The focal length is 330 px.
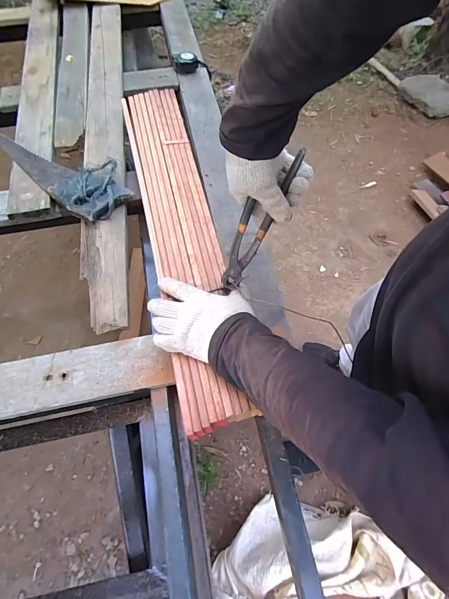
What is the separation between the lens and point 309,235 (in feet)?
5.24

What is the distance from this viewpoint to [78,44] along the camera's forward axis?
1.01 meters

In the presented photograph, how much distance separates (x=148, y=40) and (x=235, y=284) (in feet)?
8.54

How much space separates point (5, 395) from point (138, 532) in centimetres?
38.4

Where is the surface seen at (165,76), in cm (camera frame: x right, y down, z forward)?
(-17.5, -65.8, 95.8)

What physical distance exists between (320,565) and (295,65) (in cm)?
110.1

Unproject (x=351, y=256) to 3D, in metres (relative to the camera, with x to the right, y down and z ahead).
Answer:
(0.588, -0.201, 1.541)

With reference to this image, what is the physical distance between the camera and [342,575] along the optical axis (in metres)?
0.88

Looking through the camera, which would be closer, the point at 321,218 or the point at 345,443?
the point at 345,443

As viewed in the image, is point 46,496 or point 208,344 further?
point 46,496

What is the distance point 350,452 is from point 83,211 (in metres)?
0.62

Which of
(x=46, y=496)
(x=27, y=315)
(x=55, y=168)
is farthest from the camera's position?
(x=27, y=315)

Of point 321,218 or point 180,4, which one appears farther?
point 321,218

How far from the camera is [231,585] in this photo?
0.90m

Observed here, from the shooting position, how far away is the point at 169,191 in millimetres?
648

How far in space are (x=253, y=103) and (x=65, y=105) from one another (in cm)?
74.0

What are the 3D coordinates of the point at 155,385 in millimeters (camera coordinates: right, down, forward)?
(-111, 138, 545)

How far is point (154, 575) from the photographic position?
549mm

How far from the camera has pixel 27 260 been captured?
5.347 feet

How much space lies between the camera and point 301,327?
1382mm

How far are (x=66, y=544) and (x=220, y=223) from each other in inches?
43.89

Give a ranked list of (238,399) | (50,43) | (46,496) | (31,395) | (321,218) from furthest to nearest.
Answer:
1. (321,218)
2. (46,496)
3. (50,43)
4. (31,395)
5. (238,399)

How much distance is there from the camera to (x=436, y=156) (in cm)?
181.1
